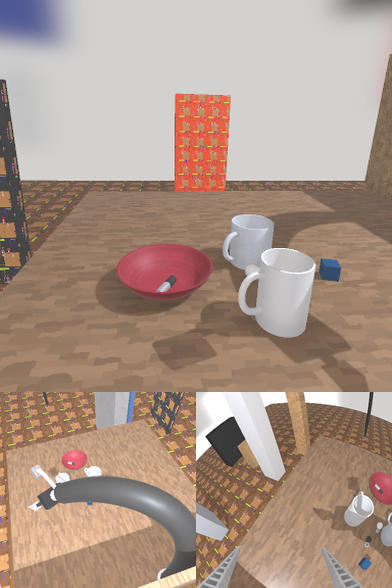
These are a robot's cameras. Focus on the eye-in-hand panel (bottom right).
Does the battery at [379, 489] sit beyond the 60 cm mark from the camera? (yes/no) no
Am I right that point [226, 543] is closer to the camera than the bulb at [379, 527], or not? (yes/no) no
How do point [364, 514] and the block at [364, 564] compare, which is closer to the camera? the block at [364, 564]
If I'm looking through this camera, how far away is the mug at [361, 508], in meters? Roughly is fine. 0.37 m
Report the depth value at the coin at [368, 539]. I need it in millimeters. 325 mm
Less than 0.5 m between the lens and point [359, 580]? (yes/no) yes
